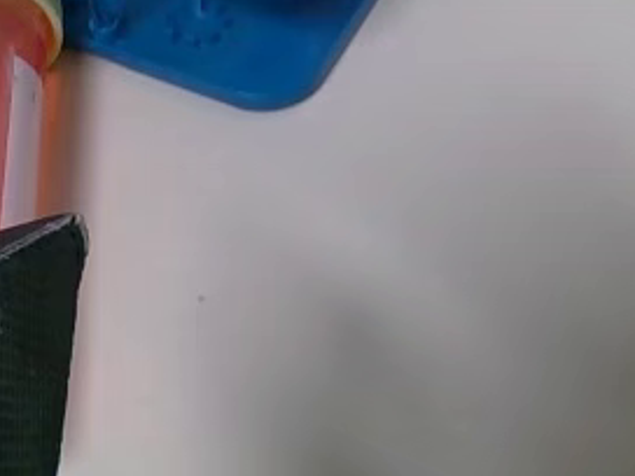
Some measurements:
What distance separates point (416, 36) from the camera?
232 millimeters.
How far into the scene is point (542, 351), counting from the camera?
It's about 182 millimeters away.
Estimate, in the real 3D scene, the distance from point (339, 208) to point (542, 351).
Around 53 millimeters.
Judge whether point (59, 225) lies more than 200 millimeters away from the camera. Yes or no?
No.
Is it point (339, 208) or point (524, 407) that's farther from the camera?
point (339, 208)
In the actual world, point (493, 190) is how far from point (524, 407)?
That's roughly 52 millimeters.
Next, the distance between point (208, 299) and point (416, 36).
Estimated: 90 millimeters.
